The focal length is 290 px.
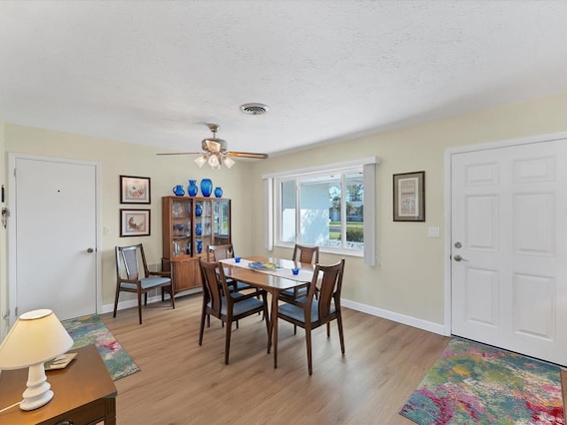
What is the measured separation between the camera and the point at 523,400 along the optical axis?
7.05ft

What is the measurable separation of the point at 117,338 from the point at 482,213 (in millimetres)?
4072

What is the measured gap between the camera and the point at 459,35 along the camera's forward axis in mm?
1711

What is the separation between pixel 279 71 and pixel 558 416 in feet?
10.0

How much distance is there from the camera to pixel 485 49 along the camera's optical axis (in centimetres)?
185

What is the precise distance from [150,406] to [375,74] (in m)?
2.93

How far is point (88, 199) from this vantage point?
3821mm

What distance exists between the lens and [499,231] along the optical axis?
2.88m

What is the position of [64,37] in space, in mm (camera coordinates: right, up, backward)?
(-1290, 1031, -1711)

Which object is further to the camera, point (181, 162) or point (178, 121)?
point (181, 162)

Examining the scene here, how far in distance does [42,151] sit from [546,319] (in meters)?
5.58

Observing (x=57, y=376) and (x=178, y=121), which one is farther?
(x=178, y=121)

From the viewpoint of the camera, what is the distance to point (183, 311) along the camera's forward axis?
3973mm

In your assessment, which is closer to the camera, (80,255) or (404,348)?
(404,348)

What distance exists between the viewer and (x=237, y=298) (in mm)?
2899

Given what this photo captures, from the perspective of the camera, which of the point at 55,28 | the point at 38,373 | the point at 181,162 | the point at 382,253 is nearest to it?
the point at 38,373

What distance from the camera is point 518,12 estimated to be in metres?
1.52

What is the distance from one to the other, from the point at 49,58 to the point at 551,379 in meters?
4.47

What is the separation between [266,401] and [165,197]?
10.8 feet

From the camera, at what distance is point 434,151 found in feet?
10.8

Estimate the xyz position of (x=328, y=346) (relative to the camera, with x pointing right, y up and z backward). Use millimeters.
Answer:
(465, -1377, -2992)

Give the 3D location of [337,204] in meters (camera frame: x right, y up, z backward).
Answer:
(0.83, 0.13, -4.46)

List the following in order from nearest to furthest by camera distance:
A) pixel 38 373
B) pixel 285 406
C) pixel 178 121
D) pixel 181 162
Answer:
pixel 38 373
pixel 285 406
pixel 178 121
pixel 181 162
